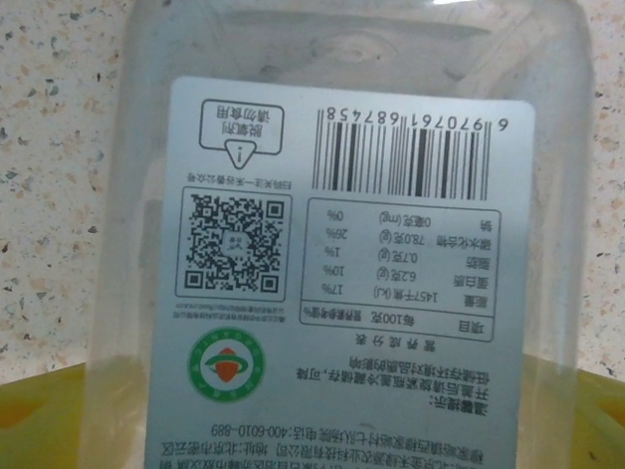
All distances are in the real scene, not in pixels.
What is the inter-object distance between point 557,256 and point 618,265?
0.059ft

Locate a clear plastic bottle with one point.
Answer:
(340, 54)

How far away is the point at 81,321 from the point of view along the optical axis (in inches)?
4.63

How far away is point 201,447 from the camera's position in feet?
0.212

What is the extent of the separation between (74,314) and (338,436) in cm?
9.4

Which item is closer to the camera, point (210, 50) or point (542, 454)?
point (542, 454)

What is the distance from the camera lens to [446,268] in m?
0.065

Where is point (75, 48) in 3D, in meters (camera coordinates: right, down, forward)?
(-0.075, -0.059, 0.120)

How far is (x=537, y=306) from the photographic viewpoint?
0.375ft

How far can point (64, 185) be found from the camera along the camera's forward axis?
0.119 meters

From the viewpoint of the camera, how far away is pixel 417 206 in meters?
0.064

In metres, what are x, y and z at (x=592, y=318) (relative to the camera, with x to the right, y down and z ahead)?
(0.083, 0.025, 0.114)

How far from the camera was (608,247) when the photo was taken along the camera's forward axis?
11.4 centimetres

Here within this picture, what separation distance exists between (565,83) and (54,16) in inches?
6.29

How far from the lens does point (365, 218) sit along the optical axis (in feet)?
0.212

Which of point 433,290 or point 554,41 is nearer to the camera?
point 433,290

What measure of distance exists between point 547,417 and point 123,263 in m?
0.114
